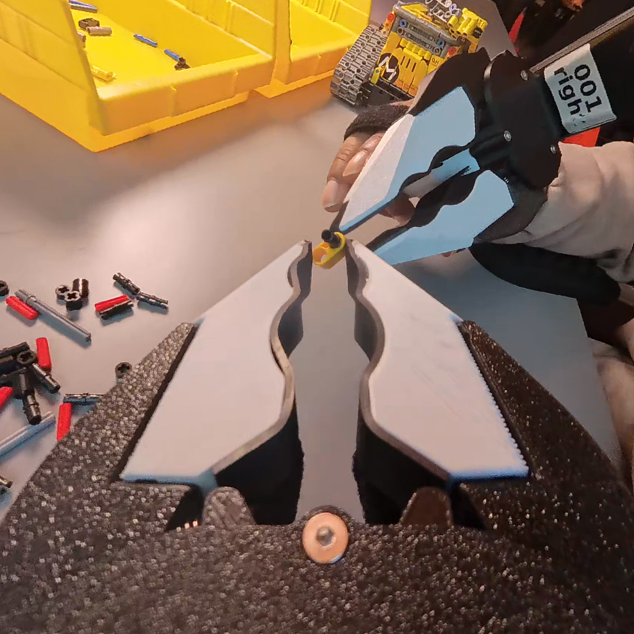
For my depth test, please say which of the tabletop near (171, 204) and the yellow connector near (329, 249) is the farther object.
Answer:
The tabletop.
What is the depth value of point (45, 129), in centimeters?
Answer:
Around 29.0cm.
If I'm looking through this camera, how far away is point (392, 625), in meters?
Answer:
Around 0.047m.
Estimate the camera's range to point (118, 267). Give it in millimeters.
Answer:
Around 238mm.
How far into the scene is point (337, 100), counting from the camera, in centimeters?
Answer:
Around 48.1cm.
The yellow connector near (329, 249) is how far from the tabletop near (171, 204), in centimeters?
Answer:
Around 17.7cm.
